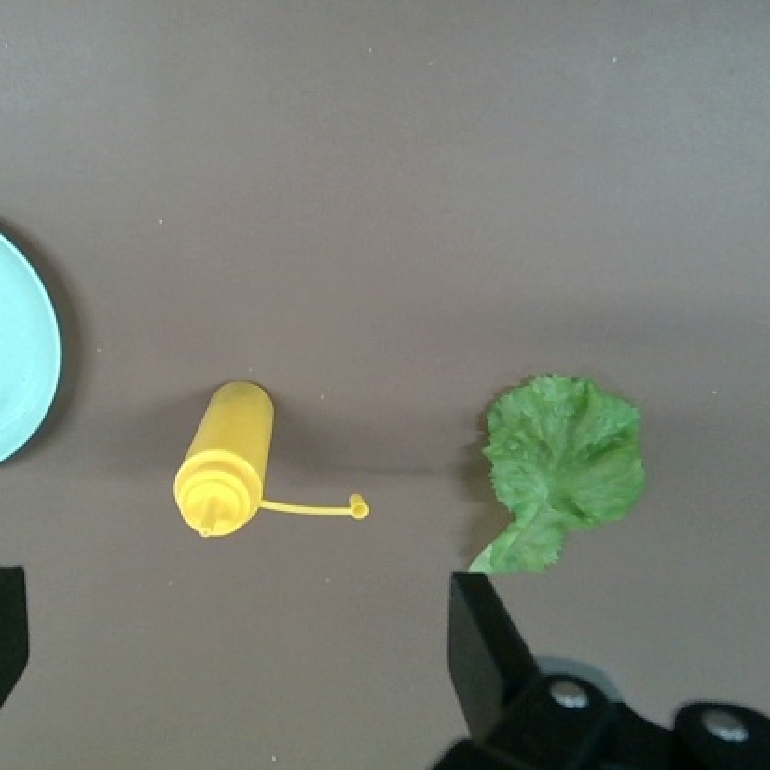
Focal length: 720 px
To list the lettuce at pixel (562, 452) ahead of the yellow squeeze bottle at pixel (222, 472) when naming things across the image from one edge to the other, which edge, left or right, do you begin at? Right.
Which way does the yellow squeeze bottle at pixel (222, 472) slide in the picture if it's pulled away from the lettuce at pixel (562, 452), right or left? Left.
